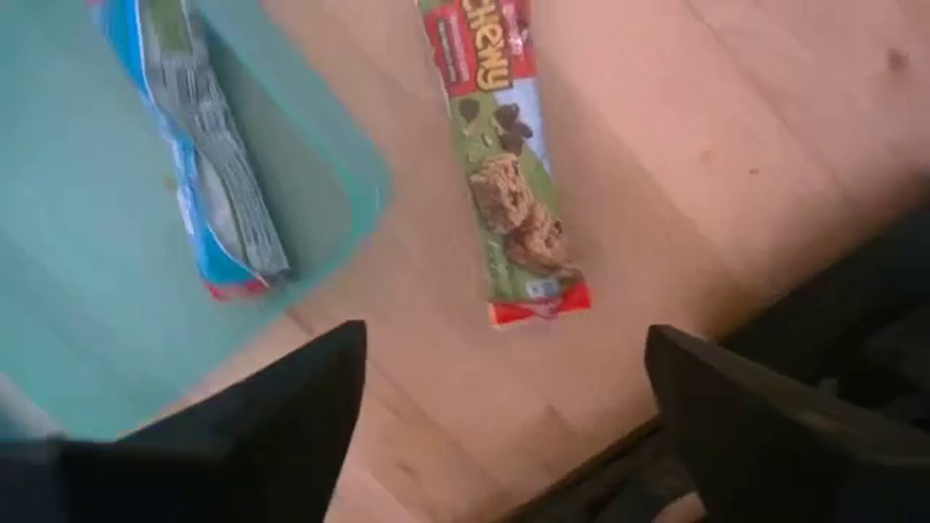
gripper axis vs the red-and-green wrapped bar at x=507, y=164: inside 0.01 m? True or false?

False.

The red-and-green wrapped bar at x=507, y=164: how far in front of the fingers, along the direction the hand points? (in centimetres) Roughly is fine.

7

